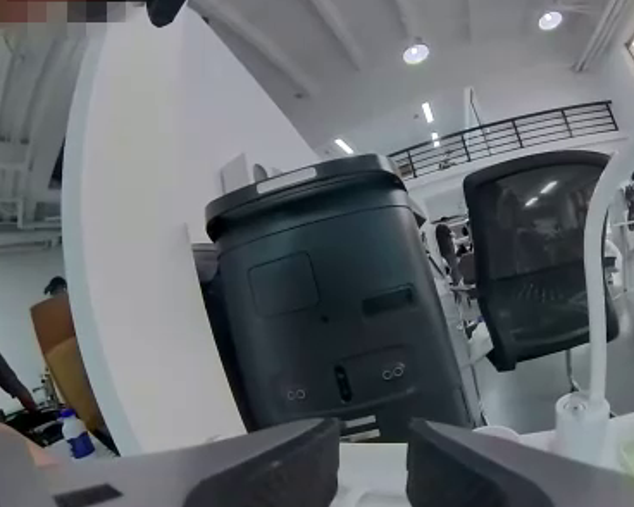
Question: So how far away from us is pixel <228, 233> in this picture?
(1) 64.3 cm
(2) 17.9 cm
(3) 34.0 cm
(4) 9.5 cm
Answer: 1

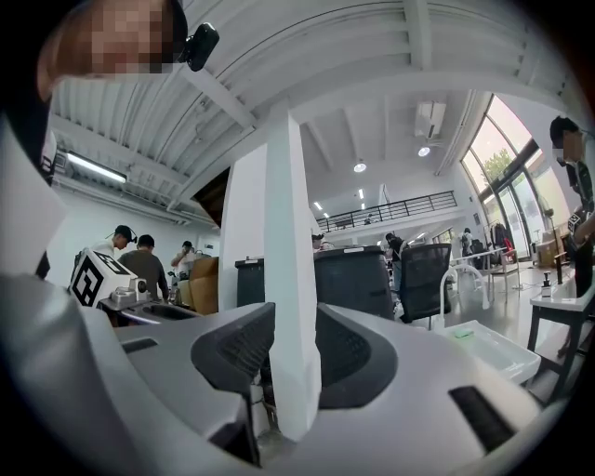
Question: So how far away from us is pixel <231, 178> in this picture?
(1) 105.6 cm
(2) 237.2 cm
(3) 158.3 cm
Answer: 3

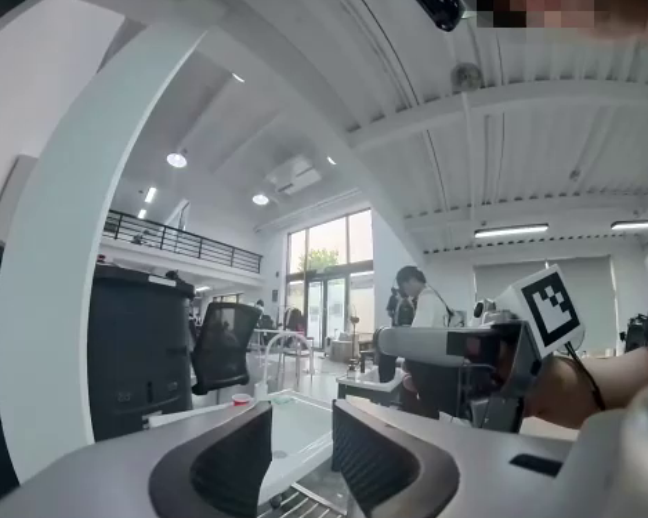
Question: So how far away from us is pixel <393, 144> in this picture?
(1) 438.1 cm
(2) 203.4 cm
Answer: 2

